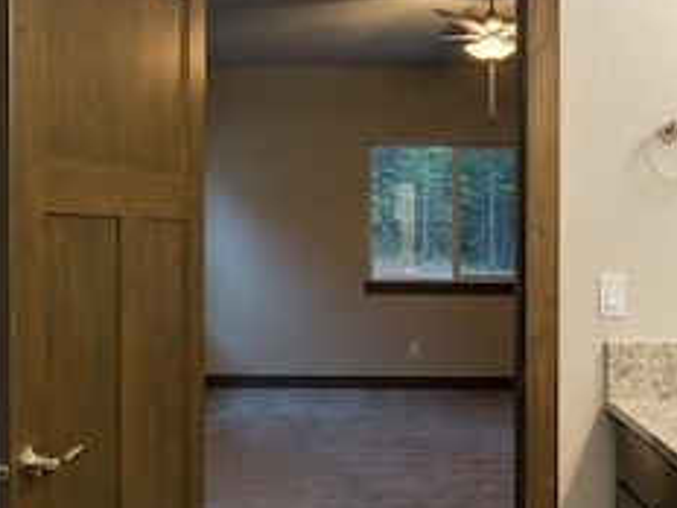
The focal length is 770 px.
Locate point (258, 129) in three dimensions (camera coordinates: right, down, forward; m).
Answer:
(-0.66, -1.06, 6.47)

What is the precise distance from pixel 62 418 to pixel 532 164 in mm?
1304

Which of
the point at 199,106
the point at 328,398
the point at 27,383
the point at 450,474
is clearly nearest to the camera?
the point at 27,383

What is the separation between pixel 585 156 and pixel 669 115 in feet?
0.83

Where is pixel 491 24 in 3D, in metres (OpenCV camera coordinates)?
(0.83, -1.24, 4.06)

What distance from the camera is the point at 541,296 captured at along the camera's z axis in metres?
2.06

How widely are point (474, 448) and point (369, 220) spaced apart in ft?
7.59

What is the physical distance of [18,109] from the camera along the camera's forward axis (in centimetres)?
129

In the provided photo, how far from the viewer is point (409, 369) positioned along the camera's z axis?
256 inches

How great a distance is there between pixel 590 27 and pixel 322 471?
10.1 ft

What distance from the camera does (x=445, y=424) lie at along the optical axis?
213 inches

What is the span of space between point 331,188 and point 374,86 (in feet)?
3.05

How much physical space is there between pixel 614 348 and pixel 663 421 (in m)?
0.26

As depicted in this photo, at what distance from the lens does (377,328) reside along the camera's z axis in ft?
21.4

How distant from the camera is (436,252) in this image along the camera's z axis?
21.7 ft

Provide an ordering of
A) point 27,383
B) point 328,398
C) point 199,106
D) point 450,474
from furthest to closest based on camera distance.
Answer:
point 328,398
point 450,474
point 199,106
point 27,383

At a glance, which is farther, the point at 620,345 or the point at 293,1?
the point at 293,1

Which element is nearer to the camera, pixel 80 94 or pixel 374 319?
pixel 80 94

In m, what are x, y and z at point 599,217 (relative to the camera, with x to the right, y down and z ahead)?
(0.71, -0.10, 2.07)

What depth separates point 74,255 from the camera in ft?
4.88

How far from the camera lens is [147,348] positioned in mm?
1816

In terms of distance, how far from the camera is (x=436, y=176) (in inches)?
258

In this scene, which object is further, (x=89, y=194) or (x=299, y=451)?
(x=299, y=451)
